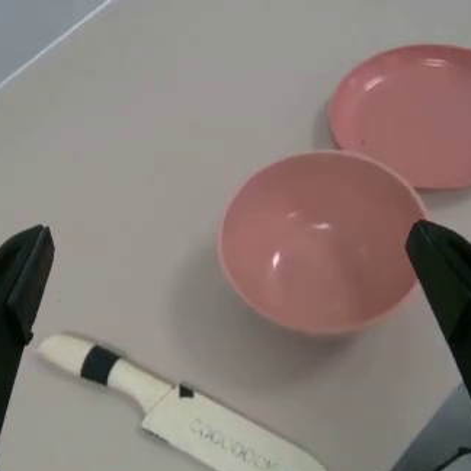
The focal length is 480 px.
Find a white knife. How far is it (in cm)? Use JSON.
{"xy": [250, 455], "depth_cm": 34.9}
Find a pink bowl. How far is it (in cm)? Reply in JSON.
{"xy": [324, 211], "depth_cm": 40.6}
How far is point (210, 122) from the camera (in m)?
0.51
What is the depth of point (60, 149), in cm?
54.1
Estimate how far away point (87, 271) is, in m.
0.46
